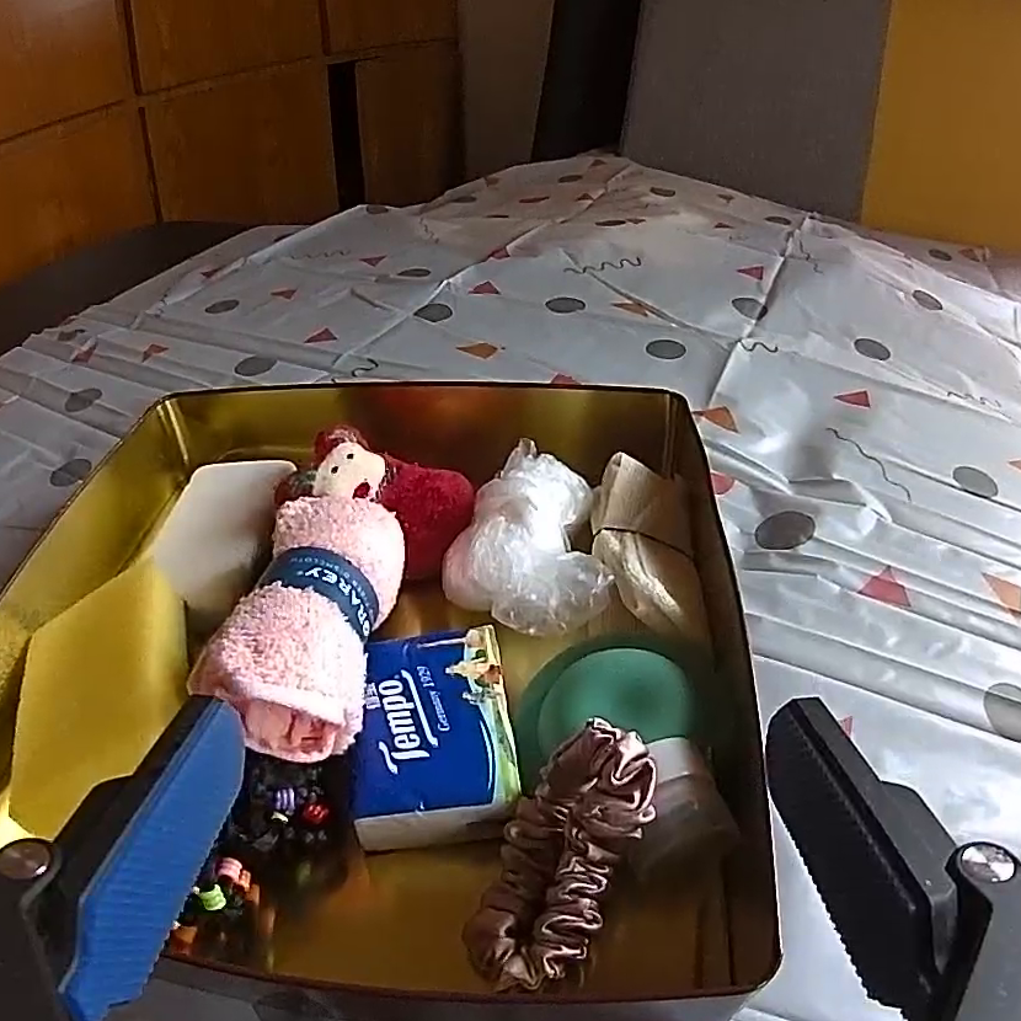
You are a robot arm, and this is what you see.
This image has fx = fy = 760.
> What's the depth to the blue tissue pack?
222mm.
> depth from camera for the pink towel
211mm.
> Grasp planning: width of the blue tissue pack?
52mm.
